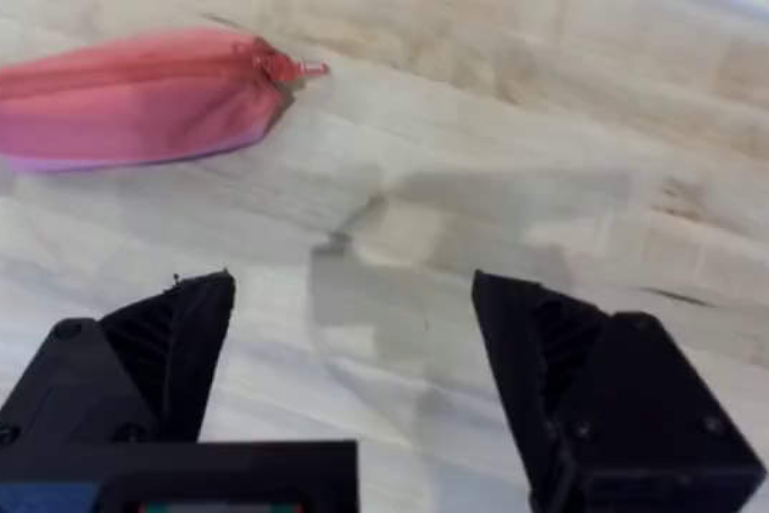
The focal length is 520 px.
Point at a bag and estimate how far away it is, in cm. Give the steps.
Pixel: (116, 99)
Edge pixels: (115, 41), (136, 164)
Size in the image = sqrt((136 - 115)**2 + (164 - 41)**2) = 125 px
Actual size ~ 8.2 cm
Depth = focal length * actual size / size in the image = 520 * 8.2 / 125 = 34.1 cm
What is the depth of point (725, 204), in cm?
38.4
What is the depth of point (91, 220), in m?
0.42
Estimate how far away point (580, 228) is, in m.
0.39
